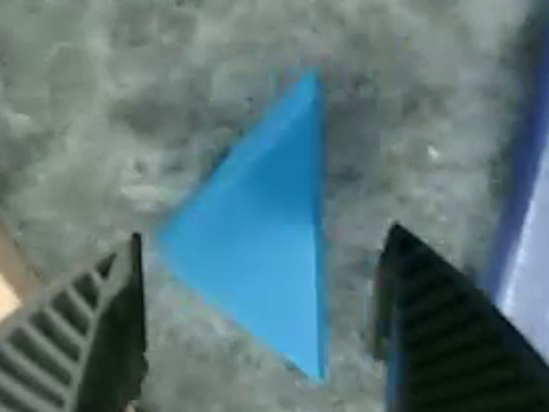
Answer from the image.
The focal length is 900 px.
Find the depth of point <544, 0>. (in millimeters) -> 126 mm
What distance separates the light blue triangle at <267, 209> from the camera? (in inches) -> 4.9 in
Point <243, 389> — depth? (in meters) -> 0.149 m
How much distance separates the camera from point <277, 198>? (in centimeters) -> 12.3 cm
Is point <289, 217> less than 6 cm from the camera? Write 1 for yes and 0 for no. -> 0
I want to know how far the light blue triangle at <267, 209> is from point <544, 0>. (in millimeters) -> 48 mm
